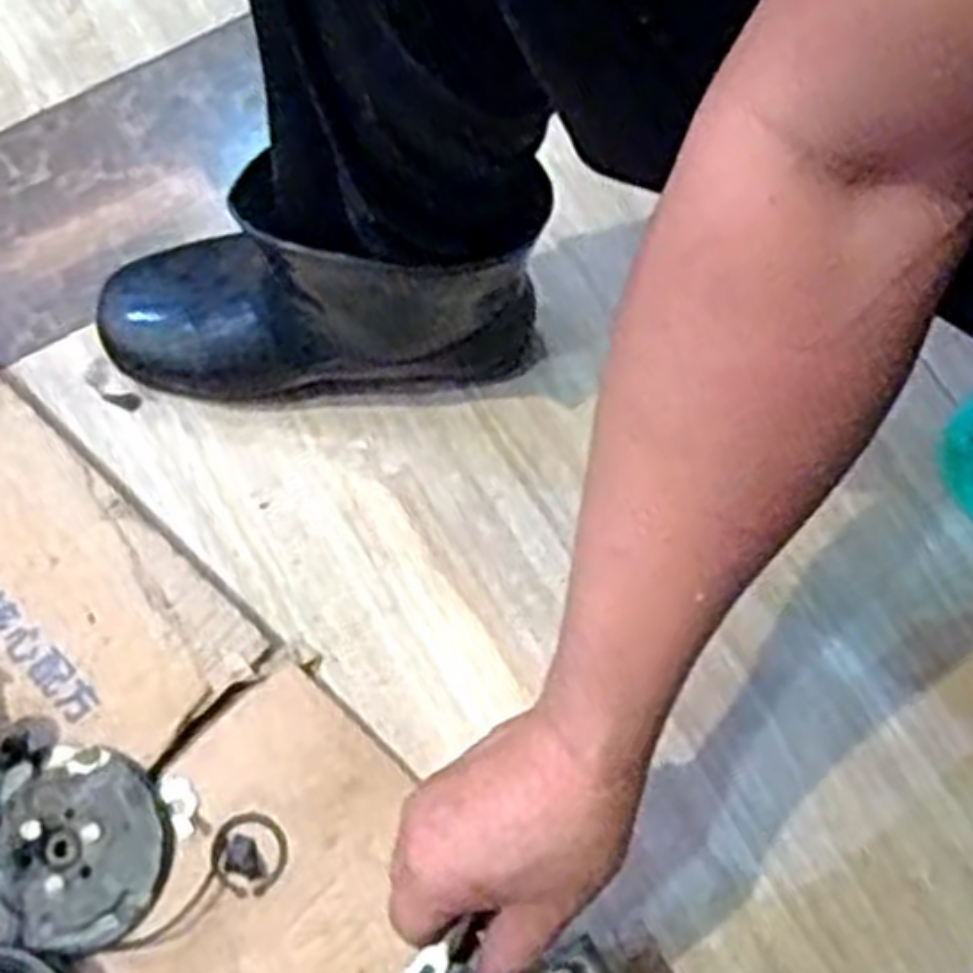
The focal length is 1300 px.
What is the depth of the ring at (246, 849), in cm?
66.8
